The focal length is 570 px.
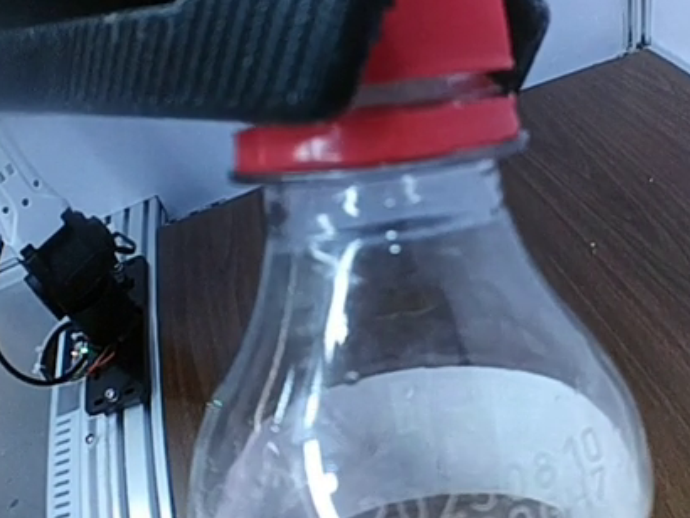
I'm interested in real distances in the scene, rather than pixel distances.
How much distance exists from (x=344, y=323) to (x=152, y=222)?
2.197 feet

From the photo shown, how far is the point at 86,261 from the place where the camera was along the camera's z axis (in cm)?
46.9

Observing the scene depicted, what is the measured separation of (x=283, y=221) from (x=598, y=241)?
476 mm

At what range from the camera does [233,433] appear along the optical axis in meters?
0.069

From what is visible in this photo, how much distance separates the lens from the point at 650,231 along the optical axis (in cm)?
46.8

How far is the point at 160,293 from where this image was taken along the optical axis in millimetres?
592

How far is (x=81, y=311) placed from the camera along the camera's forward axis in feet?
1.638

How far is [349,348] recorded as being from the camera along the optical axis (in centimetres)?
6.2

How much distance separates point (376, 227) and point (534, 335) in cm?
2.2

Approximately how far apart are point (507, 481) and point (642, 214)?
0.504 m

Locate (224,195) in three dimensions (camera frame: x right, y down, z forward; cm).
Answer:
(-16.1, -8.2, 75.0)

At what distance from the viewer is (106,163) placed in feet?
2.222

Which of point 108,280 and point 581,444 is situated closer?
point 581,444

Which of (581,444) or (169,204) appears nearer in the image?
(581,444)

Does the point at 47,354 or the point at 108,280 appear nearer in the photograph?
the point at 108,280

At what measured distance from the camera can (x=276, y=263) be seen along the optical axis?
0.222 ft

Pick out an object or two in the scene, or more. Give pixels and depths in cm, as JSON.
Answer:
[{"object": "small bottle", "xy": [409, 478], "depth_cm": 5.8}, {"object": "red cap", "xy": [440, 7], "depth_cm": 5.4}]

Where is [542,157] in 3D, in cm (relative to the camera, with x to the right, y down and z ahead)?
(21.1, -10.8, 57.8)
